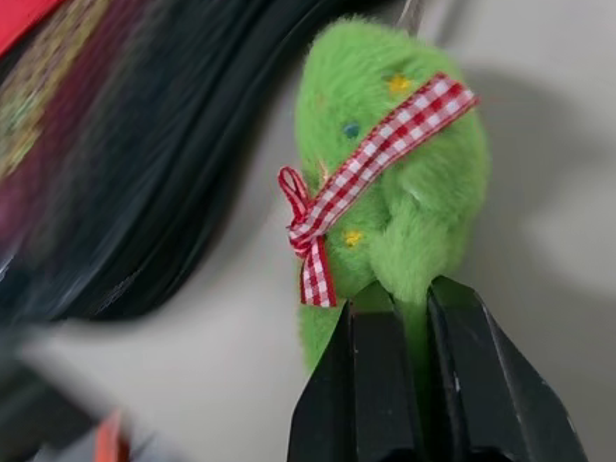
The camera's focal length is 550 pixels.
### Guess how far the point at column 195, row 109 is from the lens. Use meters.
Around 0.139 meters.

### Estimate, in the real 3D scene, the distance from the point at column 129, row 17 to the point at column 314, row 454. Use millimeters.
The distance is about 127 millimeters.

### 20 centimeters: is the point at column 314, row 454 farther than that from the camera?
No.

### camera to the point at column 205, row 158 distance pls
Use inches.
5.5 inches from the camera.

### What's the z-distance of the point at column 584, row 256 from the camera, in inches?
The point at column 584, row 256 sits about 4.1 inches away.

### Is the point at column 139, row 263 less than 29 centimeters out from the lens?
Yes.

